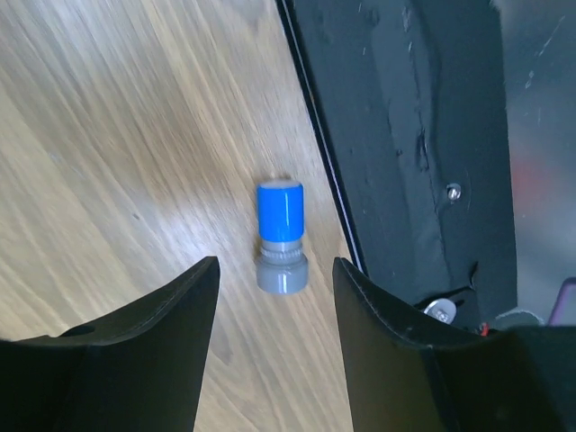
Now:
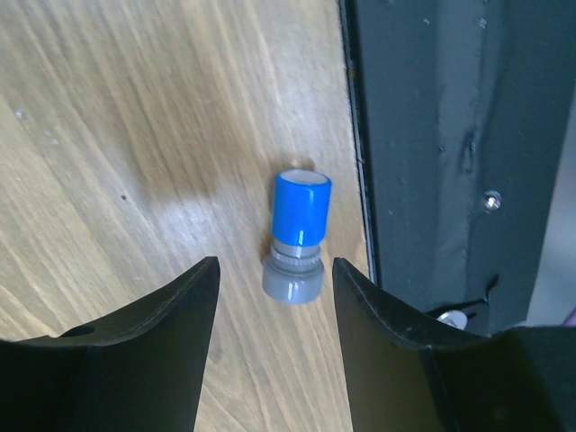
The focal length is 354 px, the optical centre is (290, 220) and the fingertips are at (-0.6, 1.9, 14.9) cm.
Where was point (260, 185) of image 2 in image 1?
[246, 197]
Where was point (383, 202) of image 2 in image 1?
[356, 203]
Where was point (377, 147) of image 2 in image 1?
[341, 155]
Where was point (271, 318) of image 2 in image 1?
[271, 316]
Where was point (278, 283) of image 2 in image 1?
[270, 278]
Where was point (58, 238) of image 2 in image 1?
[85, 255]
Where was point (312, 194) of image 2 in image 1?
[287, 196]
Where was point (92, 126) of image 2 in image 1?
[108, 161]
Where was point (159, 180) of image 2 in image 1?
[164, 200]
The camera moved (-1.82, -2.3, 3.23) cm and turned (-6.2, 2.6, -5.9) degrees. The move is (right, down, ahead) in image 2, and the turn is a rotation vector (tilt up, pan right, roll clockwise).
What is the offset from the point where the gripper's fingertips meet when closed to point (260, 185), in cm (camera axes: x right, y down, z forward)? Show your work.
Same point in image 1: (246, 197)
Lens distortion: small
Without the rotation = (246, 197) rotated by (6.2, -2.6, 5.9) degrees = (234, 153)
Shift in y = 153 - 185 = -32 px
Pixels from centre = 153 - 220 = -67 px
Depth = (focal length * move down - pixels from centre * move ahead) / shift = (354 * (-2.3) - (-67) * 3.23) / (-32) = (-814.2 - (-216.41)) / (-32) = -597.79 / (-32) = 18.7 cm
Right of the camera = (x - centre x) * depth / focal length = (260 - 290) * 18.7 / 354 = -1.6 cm
Down from the camera = (y - centre y) * depth / focal length = (185 - 220) * 18.7 / 354 = -1.8 cm
From the fingertips = (right, down, depth) - fingertips = (-1.6, -1.8, 18.7) - (-0.6, 1.9, 14.9) = (-1.0, -3.7, 3.8) cm
Between the fingers? no
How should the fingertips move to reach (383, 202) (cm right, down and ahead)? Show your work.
Same point in image 1: (356, 203)
Lens distortion: small
Without the rotation = (356, 203) rotated by (6.2, -2.6, 5.9) degrees = (343, 171)
Shift in x = 343 - 383 = -40 px
Pixels from centre = 343 - 290 = 53 px
Depth = (focal length * move right - pixels from centre * move ahead) / shift = (354 * (-1.82) - 53 * 3.23) / (-40) = (-644.28 - 171.19) / (-40) = -815.47 / (-40) = 20.4 cm
Right of the camera = (x - centre x) * depth / focal length = (383 - 290) * 20.4 / 354 = 5.4 cm
Down from the camera = (y - centre y) * depth / focal length = (202 - 220) * 20.4 / 354 = -1.0 cm
From the fingertips = (right, down, depth) - fingertips = (5.4, -1.0, 20.4) - (-0.6, 1.9, 14.9) = (6.0, -2.9, 5.5) cm
Between the fingers? no
